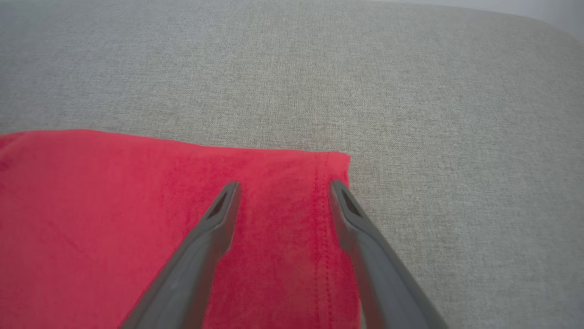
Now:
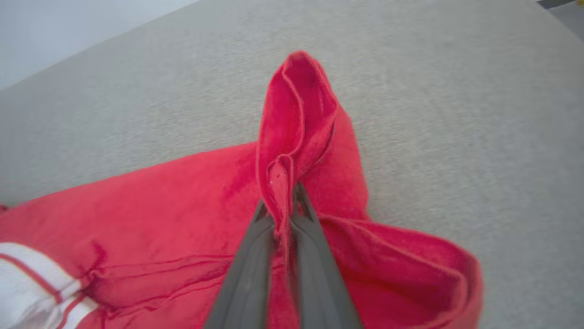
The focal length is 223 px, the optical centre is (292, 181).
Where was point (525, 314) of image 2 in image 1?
out of view
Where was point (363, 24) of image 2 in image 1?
[518, 159]
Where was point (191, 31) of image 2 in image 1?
[274, 56]
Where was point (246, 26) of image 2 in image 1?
[357, 87]
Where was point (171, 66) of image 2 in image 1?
[235, 110]
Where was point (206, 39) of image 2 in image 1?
[296, 82]
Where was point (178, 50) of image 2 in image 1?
[249, 82]
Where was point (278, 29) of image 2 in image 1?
[404, 114]
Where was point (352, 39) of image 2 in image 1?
[504, 180]
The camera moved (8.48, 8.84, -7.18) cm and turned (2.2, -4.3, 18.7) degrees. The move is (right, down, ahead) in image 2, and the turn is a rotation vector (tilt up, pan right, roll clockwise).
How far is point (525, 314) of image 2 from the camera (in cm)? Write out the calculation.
Same point in image 1: out of view, so can't triangulate
Estimated depth ≈ 11.9 cm
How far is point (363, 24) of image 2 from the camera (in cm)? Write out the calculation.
Same point in image 1: (518, 159)
Lens distortion: too large to triangulate
Estimated depth ≈ 20.6 cm
